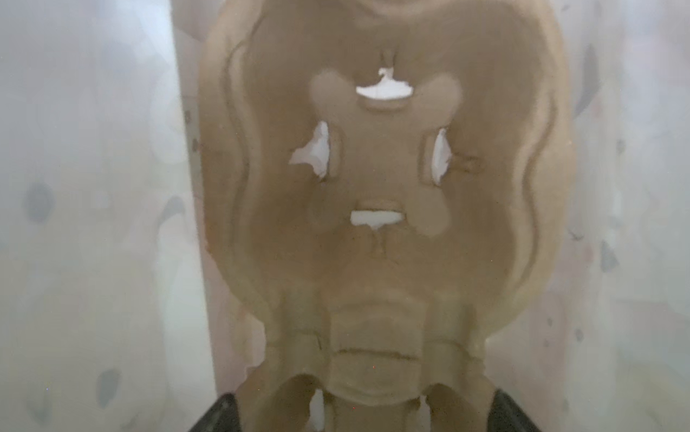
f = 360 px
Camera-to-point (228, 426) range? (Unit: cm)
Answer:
8.7cm.
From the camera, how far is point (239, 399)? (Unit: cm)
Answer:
It's 9.5cm away.
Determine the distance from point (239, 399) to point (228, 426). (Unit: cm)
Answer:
roughly 0.9cm
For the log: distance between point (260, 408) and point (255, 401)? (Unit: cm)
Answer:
roughly 0.2cm
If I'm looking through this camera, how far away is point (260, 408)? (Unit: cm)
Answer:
Approximately 9.5cm.
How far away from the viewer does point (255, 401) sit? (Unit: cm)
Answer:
Approximately 9.5cm.
